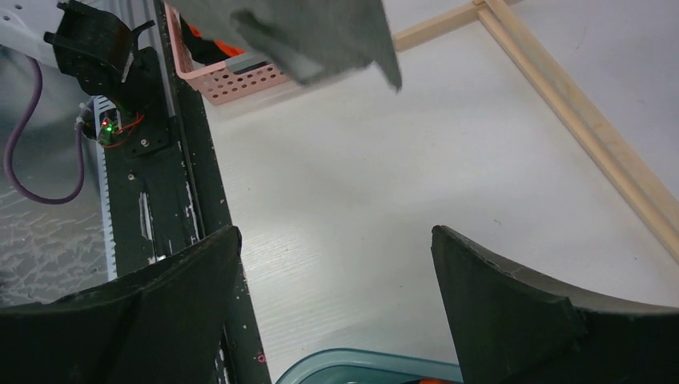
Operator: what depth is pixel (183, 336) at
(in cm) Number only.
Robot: 9.5
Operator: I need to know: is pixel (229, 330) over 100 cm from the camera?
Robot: No
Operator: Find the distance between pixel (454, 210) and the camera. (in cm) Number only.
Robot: 42.1
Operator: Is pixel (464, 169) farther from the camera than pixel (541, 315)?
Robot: Yes
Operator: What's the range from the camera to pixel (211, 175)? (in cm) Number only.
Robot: 48.9
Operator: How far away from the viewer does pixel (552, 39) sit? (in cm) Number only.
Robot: 48.6
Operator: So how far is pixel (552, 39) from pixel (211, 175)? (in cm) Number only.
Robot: 51.9
